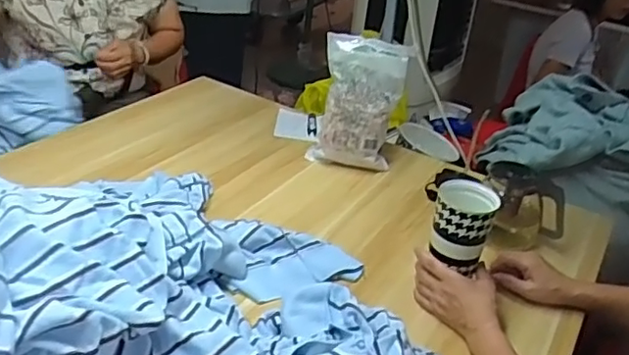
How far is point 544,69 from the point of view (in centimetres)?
237.5

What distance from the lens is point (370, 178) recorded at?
3.959 ft

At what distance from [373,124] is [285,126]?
245 millimetres

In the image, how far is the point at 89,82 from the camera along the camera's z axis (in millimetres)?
1473

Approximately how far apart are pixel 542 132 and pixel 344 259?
1.967 ft

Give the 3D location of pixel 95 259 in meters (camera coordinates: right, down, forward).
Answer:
(-0.222, 0.083, 0.622)

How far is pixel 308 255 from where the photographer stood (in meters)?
0.93

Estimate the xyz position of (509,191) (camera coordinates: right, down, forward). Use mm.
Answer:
(326, 24, 1023)

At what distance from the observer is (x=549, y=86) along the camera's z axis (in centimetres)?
147.7

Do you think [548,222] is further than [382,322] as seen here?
Yes

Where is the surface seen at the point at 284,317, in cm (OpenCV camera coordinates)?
(-3.8, 17.8, 78.2)

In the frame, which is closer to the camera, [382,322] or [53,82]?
[382,322]

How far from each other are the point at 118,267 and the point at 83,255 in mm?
42

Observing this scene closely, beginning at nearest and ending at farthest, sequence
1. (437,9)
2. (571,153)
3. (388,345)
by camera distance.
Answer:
(388,345) → (571,153) → (437,9)

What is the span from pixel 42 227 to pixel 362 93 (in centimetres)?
67.9

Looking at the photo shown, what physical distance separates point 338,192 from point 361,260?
0.21 meters

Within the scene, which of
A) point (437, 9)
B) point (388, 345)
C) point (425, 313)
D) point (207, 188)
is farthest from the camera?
point (437, 9)

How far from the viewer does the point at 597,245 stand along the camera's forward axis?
1093 mm

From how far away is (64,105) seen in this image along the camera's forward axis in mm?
1275

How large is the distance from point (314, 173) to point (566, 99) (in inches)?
23.58

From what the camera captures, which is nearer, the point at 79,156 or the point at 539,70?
the point at 79,156

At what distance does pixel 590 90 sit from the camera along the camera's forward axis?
132.7 centimetres

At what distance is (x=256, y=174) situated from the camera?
3.787 feet
